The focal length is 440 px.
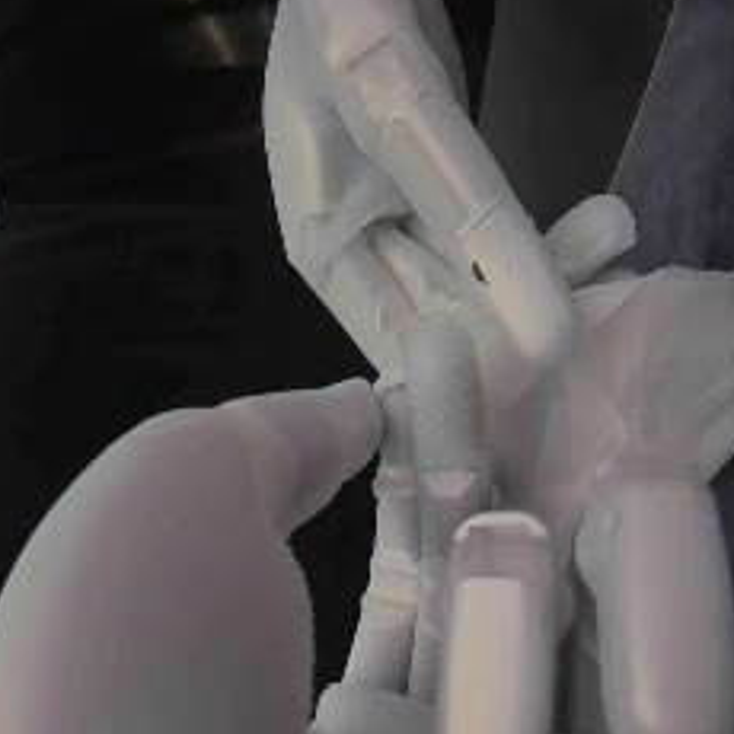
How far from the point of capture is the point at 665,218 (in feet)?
0.683

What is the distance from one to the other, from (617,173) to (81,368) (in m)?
0.934

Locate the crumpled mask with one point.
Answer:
(674, 359)

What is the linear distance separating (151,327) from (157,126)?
539 millimetres

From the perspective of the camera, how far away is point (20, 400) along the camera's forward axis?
747 mm

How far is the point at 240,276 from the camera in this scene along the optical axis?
92.9 cm

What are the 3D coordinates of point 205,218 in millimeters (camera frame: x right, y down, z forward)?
(-389, -308, 1023)

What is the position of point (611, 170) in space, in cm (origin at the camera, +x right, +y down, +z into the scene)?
(16.5, -11.3, 26.8)

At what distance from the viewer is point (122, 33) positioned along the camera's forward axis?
0.907 meters

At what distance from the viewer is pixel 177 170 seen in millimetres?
1113

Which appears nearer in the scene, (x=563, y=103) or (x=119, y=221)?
(x=563, y=103)

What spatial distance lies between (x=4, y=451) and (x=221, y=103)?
0.855 meters

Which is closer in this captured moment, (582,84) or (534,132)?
(582,84)

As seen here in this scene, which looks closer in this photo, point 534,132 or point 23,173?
point 534,132

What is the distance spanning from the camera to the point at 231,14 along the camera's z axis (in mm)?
910

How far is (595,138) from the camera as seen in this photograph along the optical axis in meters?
0.290

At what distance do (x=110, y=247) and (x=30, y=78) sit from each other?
0.535 metres

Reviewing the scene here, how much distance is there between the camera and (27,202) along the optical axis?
1.118 m
